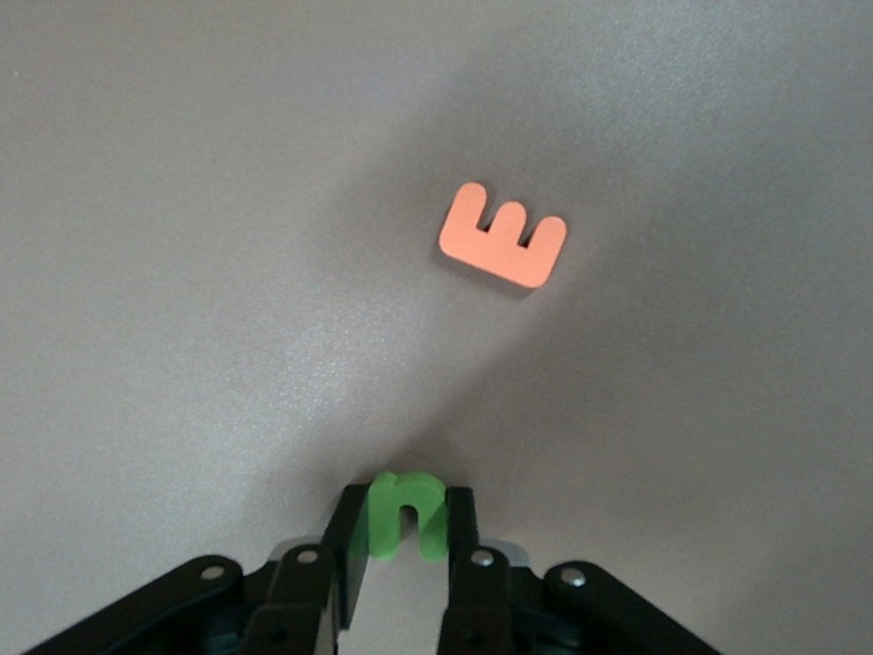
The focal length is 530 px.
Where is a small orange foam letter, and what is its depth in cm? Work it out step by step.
Location: (502, 235)
Edges: (448, 213), (555, 258)
Apparent size = sqrt((555 - 448)^2 + (258 - 213)^2) = 116 px
Physical size: about 3.1 cm
Distance from the camera = focal length * physical size / apparent size = 530 * 3.1 / 116 = 14.2 cm
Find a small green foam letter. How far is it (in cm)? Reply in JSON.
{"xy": [407, 489], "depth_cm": 15.1}
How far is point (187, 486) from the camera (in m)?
0.162
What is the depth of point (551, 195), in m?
0.150
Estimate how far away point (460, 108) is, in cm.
14.9
